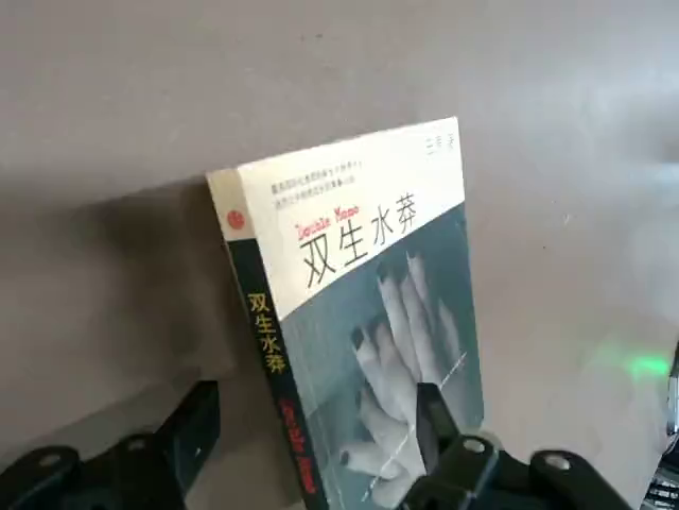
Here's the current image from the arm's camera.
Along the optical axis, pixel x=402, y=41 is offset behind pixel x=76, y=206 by 0.094 metres.
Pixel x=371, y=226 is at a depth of 0.176 metres.
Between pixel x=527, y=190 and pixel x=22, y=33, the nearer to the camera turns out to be pixel x=22, y=33.
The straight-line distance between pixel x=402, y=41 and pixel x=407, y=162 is 0.078 metres.
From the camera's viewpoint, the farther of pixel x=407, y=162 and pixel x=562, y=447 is pixel x=562, y=447.
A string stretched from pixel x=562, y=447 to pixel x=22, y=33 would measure 0.567 metres.
